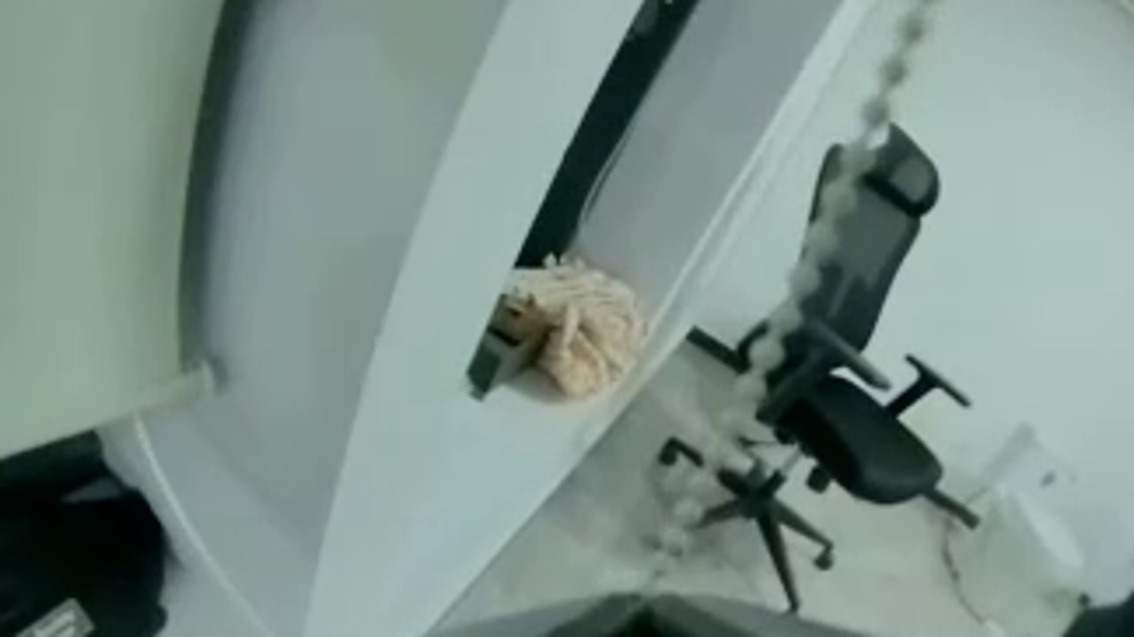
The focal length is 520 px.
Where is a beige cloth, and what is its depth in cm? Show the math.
Position in the image: (586, 313)
Edge pixels: (551, 259), (614, 384)
Size in pixels = √((614 − 551)² + (384 − 259)²) = 140 px
Physical size ≈ 23.4 cm
Depth = focal length × physical size / size in pixels = 520 × 23.4 / 140 = 86.9 cm
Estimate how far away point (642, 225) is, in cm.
95.4
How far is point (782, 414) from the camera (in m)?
1.132
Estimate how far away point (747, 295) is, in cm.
230.4
